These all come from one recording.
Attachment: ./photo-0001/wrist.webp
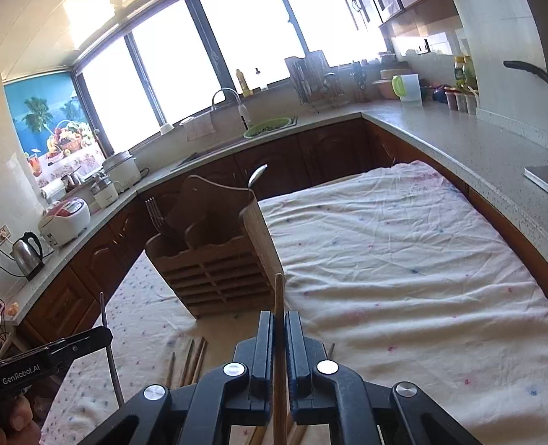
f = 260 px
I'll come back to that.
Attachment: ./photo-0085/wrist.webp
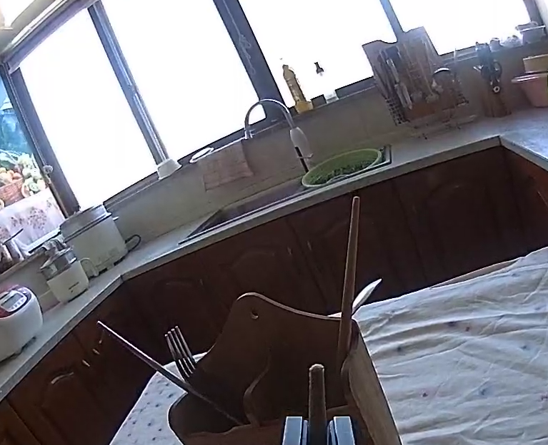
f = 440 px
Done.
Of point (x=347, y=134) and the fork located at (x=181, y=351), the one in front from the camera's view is the fork located at (x=181, y=351).
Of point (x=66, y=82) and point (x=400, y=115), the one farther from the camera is point (x=66, y=82).
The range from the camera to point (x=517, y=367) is thirty-six centimetres.
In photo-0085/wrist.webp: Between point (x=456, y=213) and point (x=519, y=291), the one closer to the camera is point (x=519, y=291).
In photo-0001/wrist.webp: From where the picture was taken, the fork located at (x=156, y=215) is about thirty-four centimetres away.
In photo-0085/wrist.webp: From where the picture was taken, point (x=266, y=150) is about one hundred ninety-one centimetres away.
